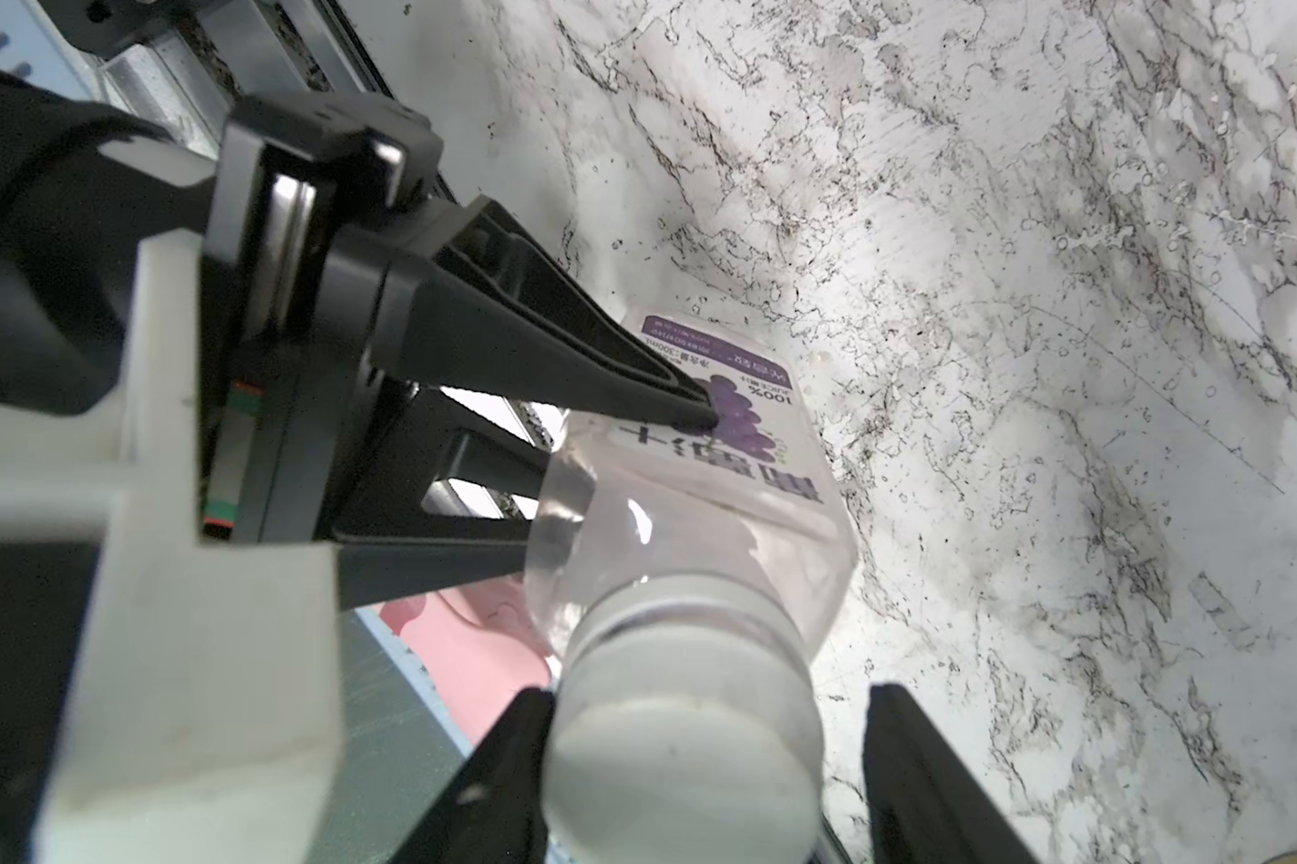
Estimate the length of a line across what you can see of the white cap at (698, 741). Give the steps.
Physical span ≈ 3.8 cm
Endpoints: (548, 737), (822, 746)
Span in pixels = √((822 − 548)² + (746 − 737)²) = 274 px
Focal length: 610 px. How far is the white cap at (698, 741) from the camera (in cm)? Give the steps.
Distance from the camera = focal length × physical span / span in pixels = 610 × 3.8 / 274 = 8.5 cm
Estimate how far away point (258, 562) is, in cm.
7.5
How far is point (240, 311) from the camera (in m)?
0.116
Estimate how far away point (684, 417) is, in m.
0.161
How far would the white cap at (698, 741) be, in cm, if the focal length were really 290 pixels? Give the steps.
Distance from the camera = focal length × physical span / span in pixels = 290 × 3.8 / 274 = 4.0 cm
